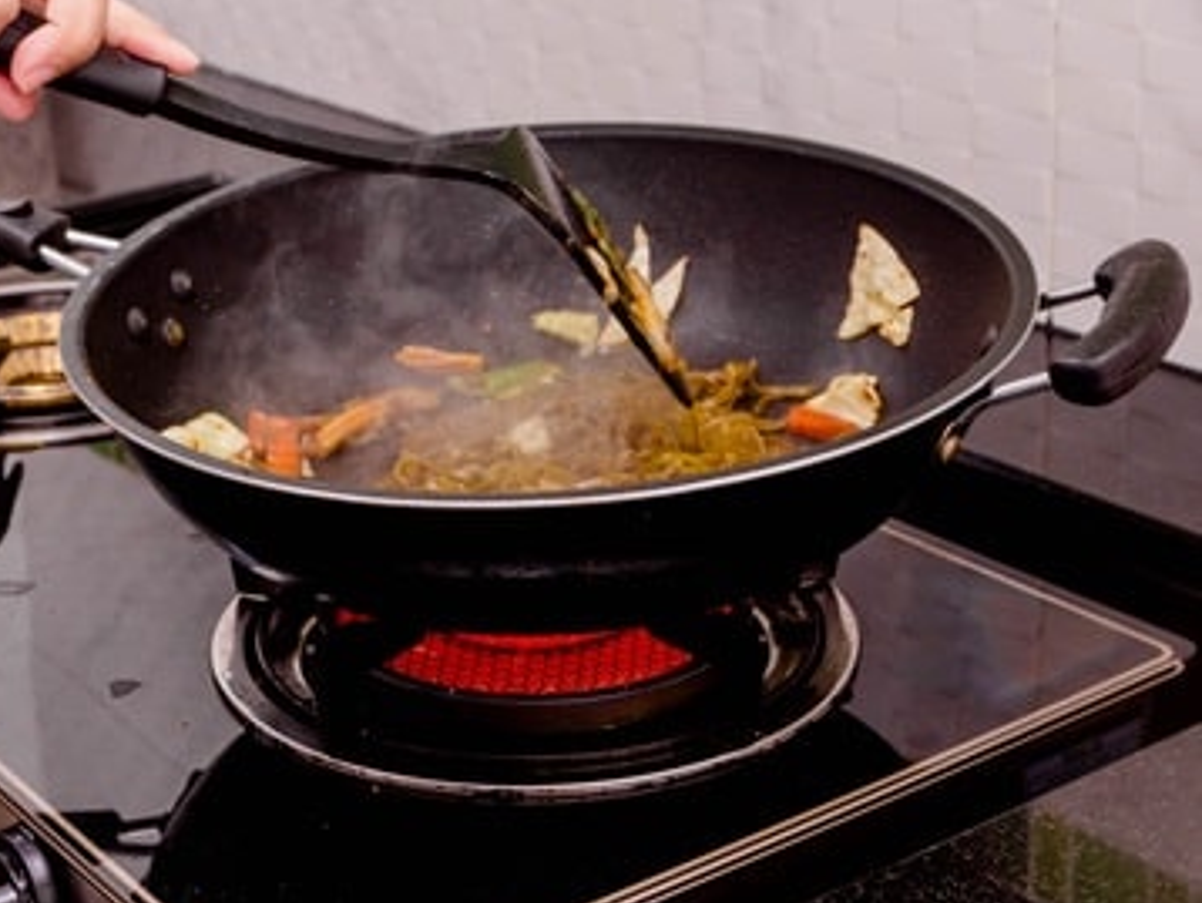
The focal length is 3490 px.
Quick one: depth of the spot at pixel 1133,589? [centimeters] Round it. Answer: about 124 cm
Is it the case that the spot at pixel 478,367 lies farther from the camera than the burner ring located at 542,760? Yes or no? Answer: yes
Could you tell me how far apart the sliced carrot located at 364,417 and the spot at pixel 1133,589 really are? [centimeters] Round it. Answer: about 28 cm
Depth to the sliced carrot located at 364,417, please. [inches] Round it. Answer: about 50 in
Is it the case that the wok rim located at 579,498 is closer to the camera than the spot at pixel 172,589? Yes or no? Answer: yes
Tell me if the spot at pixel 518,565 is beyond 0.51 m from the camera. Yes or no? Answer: yes
